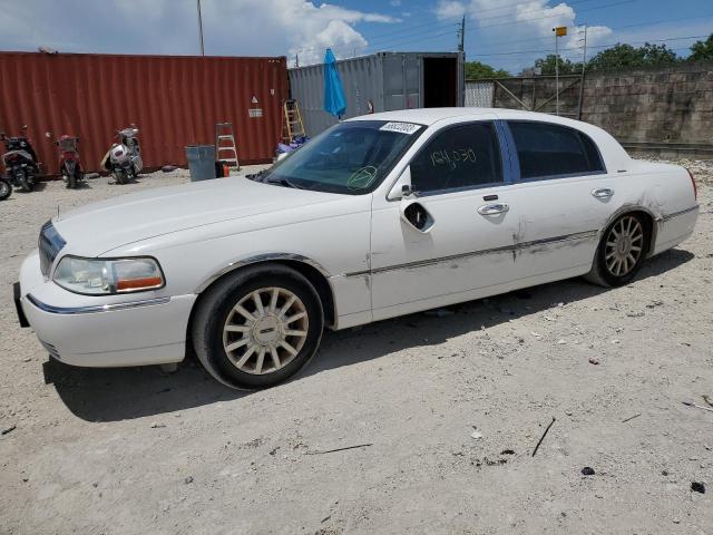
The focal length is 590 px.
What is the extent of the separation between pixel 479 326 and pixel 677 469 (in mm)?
1809

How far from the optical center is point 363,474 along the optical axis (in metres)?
2.69

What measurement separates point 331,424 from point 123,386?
134 cm

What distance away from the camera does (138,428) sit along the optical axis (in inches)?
122

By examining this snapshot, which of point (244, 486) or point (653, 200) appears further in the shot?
point (653, 200)

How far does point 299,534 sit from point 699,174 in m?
11.2

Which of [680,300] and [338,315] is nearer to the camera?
[338,315]

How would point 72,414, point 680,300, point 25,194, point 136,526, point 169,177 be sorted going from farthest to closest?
point 169,177, point 25,194, point 680,300, point 72,414, point 136,526

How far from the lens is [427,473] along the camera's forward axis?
2.69 meters

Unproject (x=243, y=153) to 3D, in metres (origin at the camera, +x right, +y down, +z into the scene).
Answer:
(-2.91, -2.94, 15.30)

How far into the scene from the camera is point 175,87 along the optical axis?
45.9 feet

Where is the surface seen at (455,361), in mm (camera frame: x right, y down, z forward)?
(626, 598, 3768)

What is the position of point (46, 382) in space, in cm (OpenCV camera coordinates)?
(-187, 69, 357)

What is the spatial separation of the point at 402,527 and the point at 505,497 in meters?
0.48

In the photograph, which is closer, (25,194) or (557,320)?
(557,320)

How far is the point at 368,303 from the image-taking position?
364cm

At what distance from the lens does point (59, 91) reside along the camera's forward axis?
12.7m

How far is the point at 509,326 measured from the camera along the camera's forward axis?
432 centimetres

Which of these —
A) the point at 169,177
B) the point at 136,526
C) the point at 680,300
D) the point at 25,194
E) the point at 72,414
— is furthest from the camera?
the point at 169,177

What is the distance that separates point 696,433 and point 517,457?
955 millimetres

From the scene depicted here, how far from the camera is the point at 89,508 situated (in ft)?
8.23

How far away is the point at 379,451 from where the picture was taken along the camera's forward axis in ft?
9.36

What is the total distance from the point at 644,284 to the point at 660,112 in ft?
37.2
